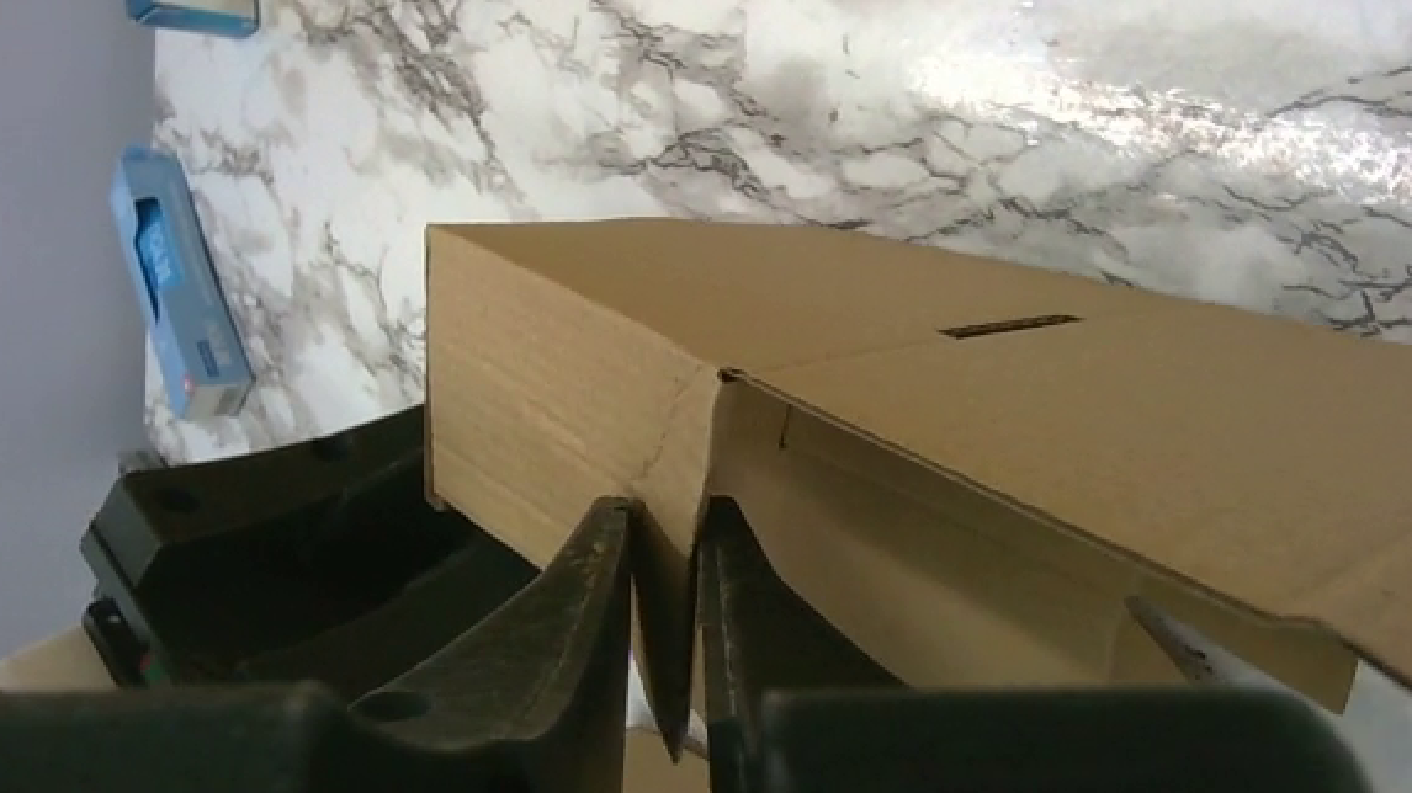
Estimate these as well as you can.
width of the box at (200, 353): 4.8 cm
